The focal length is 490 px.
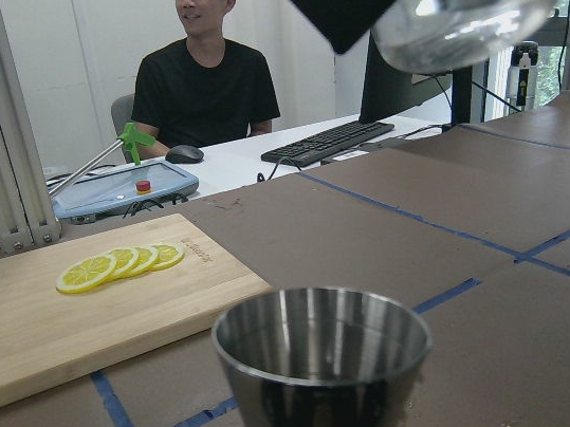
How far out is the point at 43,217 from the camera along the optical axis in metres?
0.58

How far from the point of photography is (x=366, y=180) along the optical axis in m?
0.75

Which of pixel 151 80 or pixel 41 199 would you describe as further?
pixel 151 80

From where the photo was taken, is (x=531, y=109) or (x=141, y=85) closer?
(x=531, y=109)

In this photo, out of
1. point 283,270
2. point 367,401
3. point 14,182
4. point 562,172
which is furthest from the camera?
point 562,172

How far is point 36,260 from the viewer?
1.692ft

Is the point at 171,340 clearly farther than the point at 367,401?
Yes

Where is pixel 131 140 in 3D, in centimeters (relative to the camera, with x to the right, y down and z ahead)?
(-38.3, -18.4, 122.9)

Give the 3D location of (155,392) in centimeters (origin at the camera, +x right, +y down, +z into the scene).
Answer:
(-9.1, 12.6, 34.1)

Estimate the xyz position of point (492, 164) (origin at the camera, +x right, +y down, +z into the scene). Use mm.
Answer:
(326, -77, 781)

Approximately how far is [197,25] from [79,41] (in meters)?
1.00

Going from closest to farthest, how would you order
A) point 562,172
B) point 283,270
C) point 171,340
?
1. point 171,340
2. point 283,270
3. point 562,172

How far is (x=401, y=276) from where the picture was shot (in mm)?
471

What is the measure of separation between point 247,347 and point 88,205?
0.88m

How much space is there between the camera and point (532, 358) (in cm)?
35.0

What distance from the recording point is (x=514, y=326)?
15.23 inches

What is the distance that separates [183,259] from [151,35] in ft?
7.44

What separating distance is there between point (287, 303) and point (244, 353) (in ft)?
0.08

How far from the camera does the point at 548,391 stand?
319 mm

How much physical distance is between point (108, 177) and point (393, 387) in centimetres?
109.9

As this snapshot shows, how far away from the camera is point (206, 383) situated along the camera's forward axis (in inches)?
13.65

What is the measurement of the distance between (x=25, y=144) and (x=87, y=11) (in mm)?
2031

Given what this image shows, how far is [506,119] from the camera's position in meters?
1.06
